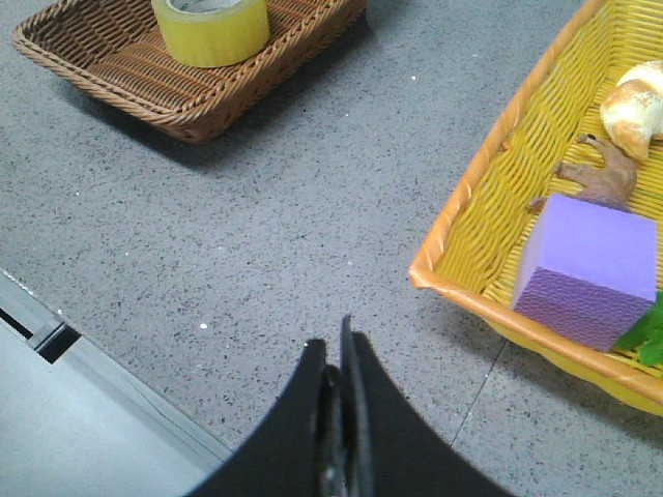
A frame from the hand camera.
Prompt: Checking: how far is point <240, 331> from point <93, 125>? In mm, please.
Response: ~277 mm.

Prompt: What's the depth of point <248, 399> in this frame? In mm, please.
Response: ~320 mm.

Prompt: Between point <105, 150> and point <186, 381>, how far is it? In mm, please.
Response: ~250 mm.

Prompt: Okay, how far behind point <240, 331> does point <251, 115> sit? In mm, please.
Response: ~139 mm.

